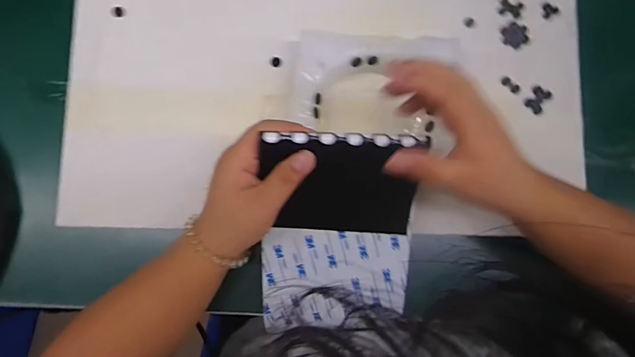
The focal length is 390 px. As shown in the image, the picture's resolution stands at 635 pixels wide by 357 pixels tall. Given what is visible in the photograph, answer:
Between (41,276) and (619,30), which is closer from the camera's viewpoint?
(41,276)

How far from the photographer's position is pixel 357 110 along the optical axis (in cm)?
37.9

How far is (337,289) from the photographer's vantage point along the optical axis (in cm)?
34.1

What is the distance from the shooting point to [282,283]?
1.114ft

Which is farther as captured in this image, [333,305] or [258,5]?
[258,5]

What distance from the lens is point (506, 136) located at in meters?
0.27

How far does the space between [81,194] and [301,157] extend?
0.22 metres

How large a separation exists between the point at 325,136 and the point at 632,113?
1.807ft

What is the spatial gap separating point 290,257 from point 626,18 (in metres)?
0.57

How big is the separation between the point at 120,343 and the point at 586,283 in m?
0.38

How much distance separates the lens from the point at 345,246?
0.33 m

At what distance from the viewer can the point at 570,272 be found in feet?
1.05

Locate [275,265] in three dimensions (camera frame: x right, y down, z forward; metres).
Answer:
(-0.036, 0.074, 0.334)

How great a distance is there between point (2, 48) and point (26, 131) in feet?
0.31

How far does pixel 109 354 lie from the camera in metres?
0.30

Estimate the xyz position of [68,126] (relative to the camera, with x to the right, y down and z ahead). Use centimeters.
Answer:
(-22.8, -4.8, 35.8)

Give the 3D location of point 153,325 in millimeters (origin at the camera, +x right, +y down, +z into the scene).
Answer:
(-135, 121, 322)

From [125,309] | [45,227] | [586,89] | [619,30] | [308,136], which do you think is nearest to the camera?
[308,136]

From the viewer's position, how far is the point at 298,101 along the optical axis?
34.7cm

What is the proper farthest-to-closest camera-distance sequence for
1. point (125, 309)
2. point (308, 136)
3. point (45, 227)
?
point (45, 227), point (125, 309), point (308, 136)

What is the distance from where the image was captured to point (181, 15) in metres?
0.38

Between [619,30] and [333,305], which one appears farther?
[619,30]

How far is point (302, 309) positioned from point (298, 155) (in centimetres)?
15.1
